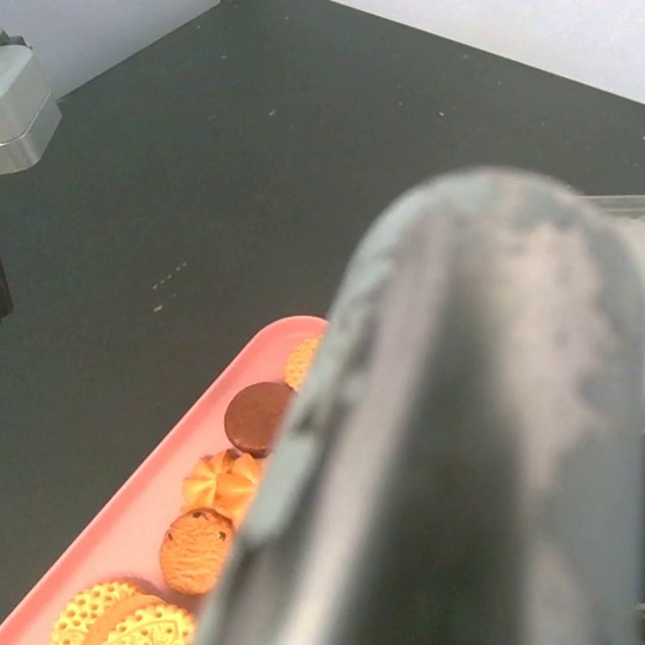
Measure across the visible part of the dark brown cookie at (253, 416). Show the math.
True size ≈ 4.2 cm
Opposite edges: (240, 449), (268, 381)
Size in pixels = √((268 − 240)² + (449 − 381)²) = 74 px
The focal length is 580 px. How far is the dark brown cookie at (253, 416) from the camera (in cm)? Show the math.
Depth = focal length × true size ÷ size in pixels = 580 × 4.2 ÷ 74 = 32.9 cm
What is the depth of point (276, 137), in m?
0.508
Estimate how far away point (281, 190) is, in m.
0.467
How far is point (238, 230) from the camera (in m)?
0.442
